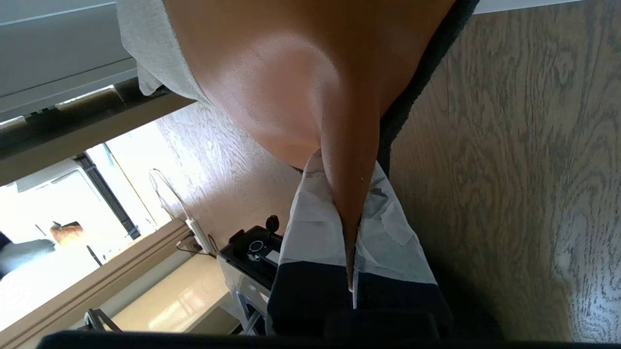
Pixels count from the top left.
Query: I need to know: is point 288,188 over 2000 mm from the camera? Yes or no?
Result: No.
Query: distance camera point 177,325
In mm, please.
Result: 1239 mm.
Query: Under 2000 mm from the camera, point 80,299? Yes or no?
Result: Yes.
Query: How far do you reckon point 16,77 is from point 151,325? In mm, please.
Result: 1129 mm.
